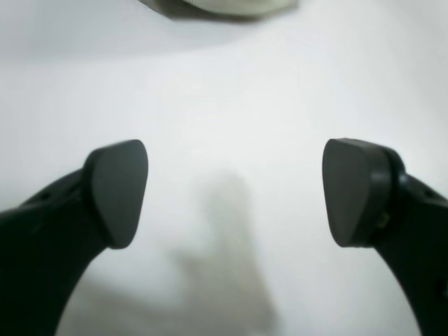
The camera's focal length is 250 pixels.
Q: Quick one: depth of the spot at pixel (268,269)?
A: 0.158 metres
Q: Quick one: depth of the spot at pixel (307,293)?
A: 0.152 metres
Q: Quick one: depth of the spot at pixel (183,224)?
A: 0.170 metres
